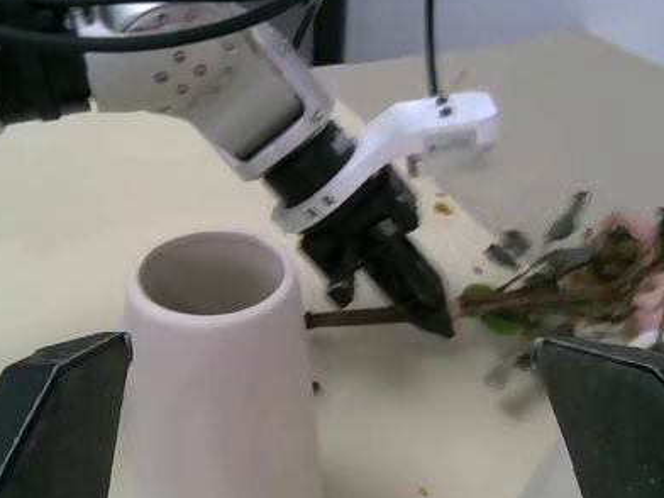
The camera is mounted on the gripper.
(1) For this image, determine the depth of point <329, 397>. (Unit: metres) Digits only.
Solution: 0.356
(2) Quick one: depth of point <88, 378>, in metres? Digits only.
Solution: 0.081
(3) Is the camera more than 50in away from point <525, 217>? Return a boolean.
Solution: false
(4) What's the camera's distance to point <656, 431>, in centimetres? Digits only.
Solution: 7.7
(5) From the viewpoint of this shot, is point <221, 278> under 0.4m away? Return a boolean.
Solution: true
